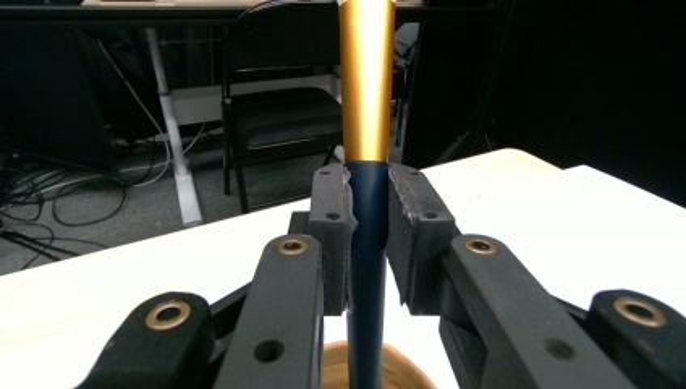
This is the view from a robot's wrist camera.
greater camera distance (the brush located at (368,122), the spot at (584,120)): the spot at (584,120)
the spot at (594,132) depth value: 35.6 inches
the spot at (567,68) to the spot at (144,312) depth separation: 35.1 inches
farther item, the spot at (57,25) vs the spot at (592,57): the spot at (592,57)
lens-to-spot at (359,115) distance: 3.5 inches
